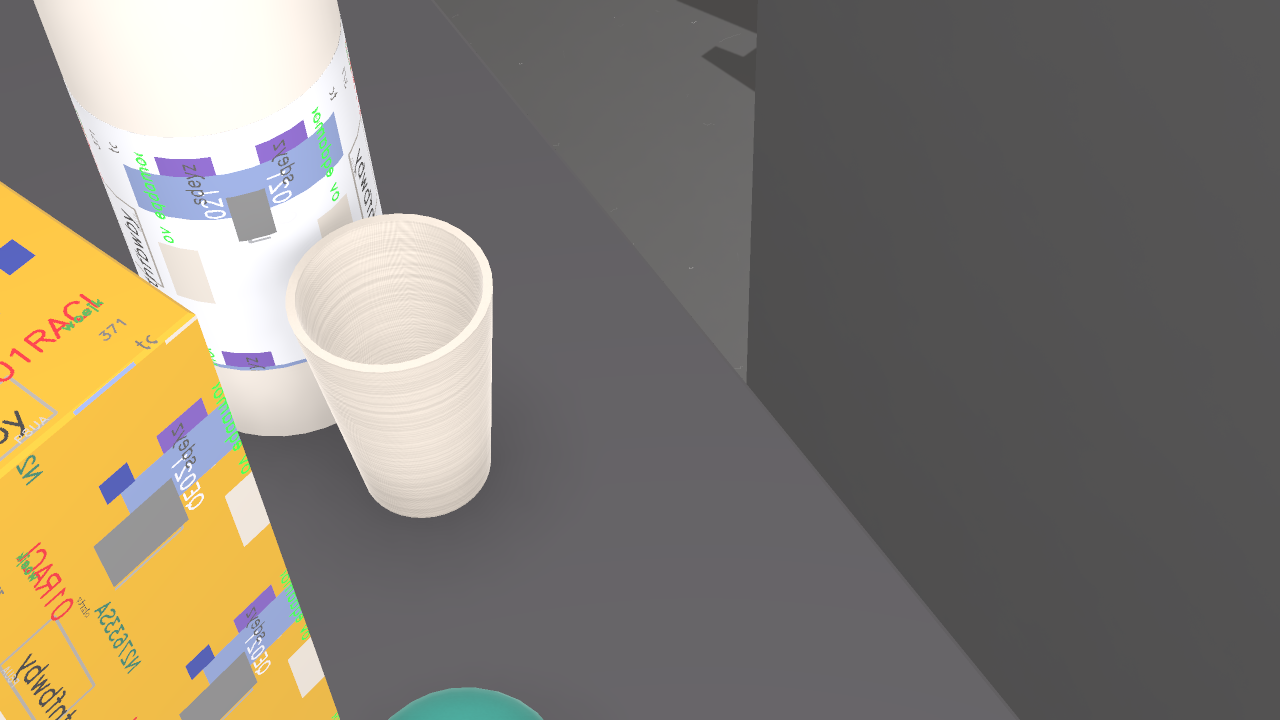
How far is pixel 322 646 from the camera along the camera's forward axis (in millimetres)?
604

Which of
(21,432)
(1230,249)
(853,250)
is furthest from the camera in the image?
(853,250)

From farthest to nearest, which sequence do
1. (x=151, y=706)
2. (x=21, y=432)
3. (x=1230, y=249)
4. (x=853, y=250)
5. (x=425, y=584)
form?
(x=853, y=250) > (x=1230, y=249) > (x=425, y=584) > (x=151, y=706) > (x=21, y=432)

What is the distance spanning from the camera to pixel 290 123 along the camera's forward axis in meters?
0.549

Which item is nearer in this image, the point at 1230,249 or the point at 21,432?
the point at 21,432

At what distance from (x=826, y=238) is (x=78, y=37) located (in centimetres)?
89.3

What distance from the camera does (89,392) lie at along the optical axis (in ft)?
0.964

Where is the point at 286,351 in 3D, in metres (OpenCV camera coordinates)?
(-0.123, -0.003, 0.621)

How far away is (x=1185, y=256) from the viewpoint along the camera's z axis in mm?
964

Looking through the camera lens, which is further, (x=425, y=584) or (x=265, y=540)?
(x=425, y=584)

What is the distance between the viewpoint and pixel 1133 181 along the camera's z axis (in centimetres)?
97.6

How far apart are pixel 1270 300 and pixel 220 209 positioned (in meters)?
0.578

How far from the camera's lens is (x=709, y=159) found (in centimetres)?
190.9

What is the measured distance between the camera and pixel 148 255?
23.31 inches

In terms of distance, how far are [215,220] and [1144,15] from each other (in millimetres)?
535

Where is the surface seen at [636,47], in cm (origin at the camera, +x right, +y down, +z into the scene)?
(-0.4, -35.4, 202.1)

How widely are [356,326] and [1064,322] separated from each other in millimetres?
607

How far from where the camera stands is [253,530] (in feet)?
1.157

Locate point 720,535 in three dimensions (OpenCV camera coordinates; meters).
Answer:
(0.028, 0.062, 0.627)

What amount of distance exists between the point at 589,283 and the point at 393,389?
15.6cm

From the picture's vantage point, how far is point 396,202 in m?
0.730

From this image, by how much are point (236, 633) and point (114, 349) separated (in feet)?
0.292

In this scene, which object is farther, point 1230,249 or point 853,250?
point 853,250
